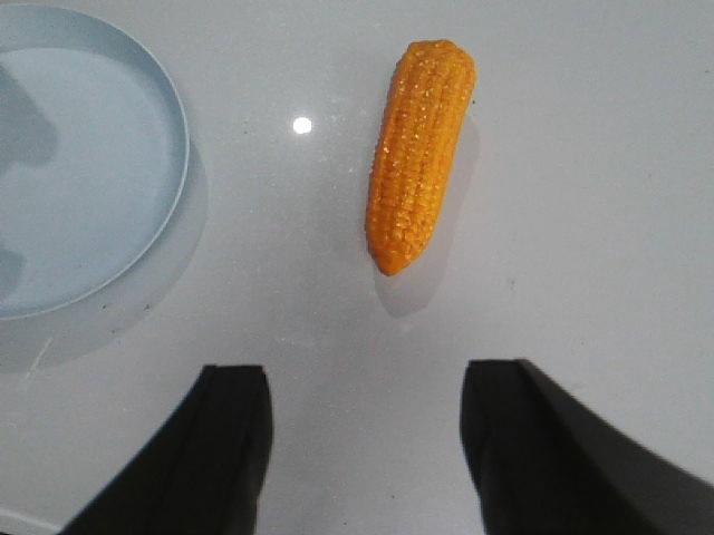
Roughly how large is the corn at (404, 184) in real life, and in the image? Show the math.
True size ≈ 13.2 cm
Opposite edges: (381, 269), (444, 41)
Size in the image = √((444 - 381)² + (269 - 41)²) = 237 px
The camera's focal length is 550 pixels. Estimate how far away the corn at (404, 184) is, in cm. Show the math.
Depth = focal length × true size / size in the image = 550 × 13.2 / 237 = 30.6 cm
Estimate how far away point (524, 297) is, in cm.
29.8
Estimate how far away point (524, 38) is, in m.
0.354
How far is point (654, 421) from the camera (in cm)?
27.5
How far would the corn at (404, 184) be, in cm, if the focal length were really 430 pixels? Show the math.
Depth = focal length × true size / size in the image = 430 × 13.2 / 237 = 23.9 cm
